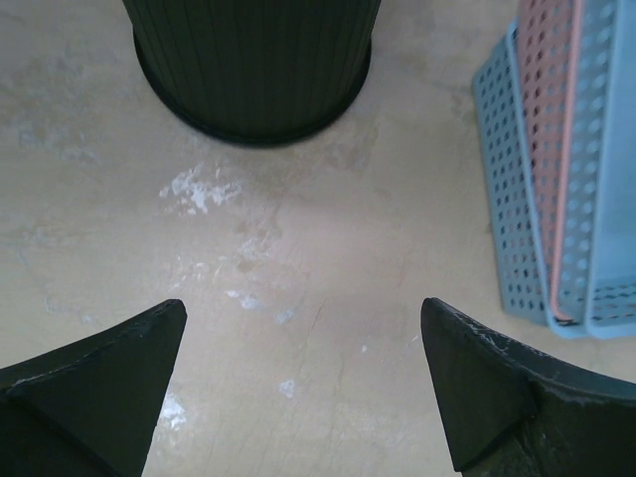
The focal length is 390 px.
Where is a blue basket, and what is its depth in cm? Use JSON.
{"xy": [495, 81], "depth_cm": 38.4}
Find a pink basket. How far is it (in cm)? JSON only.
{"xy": [549, 29], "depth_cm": 30.6}
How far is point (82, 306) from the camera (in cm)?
35.7
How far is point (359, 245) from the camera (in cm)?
39.9
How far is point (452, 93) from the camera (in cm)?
42.8
